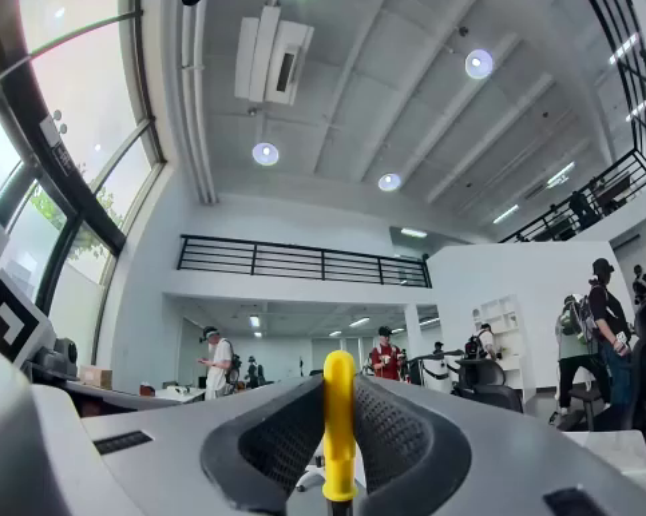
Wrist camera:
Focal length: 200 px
**What's the distance from my viewpoint to pixel (446, 123)? Tell me briefly.**
Looks like 4.05 m.

**Tell me how far it is between pixel (446, 123) and pixel (336, 171). Tell me briefly.**
Around 3.19 m.

**Depth of pixel (336, 171) from the viewer? Answer in a sentence.**
That's 5.72 m.

**Estimate the distance from the camera to pixel (389, 183). Tell me briefly.**
Approximately 4.69 m.

**How far are pixel (171, 338) and pixel (500, 278) from each other? Answer in a sentence.**
I get 6.88 m.

**What's the range from the camera to pixel (355, 278)? Answer in a sentence.**
The depth is 4.70 m.

**How far does the camera sit from pixel (466, 372)? Answer in a sentence.**
I'd estimate 0.80 m.

